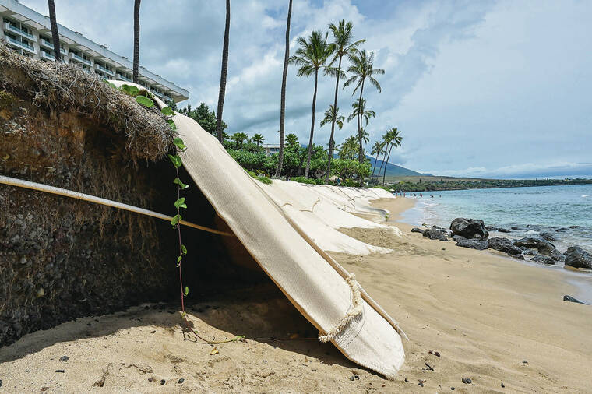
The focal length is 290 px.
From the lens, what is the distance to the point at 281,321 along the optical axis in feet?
9.96

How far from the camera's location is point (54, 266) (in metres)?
2.04

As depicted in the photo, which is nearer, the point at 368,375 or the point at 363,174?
the point at 368,375

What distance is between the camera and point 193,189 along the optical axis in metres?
3.34

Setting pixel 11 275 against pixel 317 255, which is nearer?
pixel 11 275

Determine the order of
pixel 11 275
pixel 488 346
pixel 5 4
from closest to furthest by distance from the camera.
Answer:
pixel 11 275
pixel 488 346
pixel 5 4

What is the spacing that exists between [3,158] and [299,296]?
2.24 metres

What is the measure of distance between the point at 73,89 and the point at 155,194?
1149 mm

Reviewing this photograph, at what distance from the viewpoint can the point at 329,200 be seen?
671 inches

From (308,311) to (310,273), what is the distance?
1.07 ft

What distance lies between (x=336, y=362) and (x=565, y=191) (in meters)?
90.7

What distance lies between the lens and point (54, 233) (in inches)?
80.4

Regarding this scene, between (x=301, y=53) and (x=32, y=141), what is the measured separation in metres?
24.7

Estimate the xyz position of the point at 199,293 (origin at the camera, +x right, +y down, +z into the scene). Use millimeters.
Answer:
(-1139, 1139, 3391)

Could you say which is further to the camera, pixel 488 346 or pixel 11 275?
pixel 488 346

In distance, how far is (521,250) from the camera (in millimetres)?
9828

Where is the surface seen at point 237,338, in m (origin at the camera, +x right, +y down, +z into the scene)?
(-0.52, 1.25, 2.53)

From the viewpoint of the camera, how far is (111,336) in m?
2.05

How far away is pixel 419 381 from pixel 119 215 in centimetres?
290

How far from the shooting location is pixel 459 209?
27562 mm

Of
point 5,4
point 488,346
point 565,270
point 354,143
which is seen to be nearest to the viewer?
point 488,346

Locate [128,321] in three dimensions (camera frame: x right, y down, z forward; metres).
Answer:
(-1.36, 1.01, 2.32)

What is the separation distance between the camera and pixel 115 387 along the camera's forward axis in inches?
63.9
